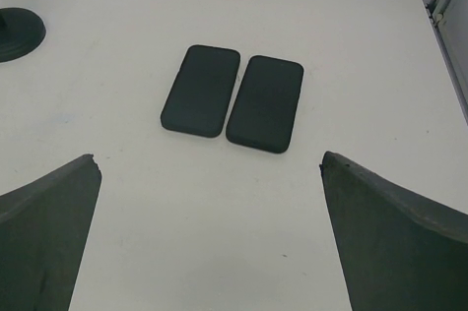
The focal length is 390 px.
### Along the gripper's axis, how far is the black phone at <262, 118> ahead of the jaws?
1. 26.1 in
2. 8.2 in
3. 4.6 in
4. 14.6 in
2.

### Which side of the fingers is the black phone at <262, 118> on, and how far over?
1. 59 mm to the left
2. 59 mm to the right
2.

